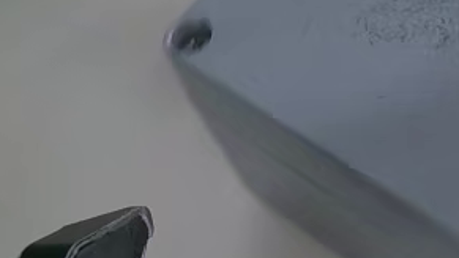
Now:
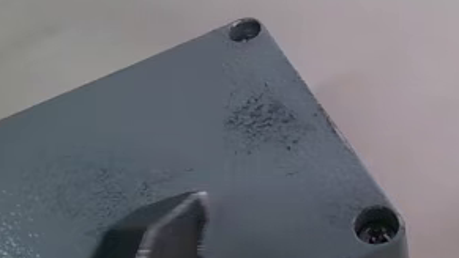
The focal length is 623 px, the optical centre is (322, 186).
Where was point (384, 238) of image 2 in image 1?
moved
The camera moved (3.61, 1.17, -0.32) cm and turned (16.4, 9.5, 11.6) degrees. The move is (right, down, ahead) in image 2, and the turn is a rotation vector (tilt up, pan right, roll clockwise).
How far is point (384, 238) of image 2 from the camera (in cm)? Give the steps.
In image 1: it moved, so can't triangulate
Depth by eye ~ 10.8 cm
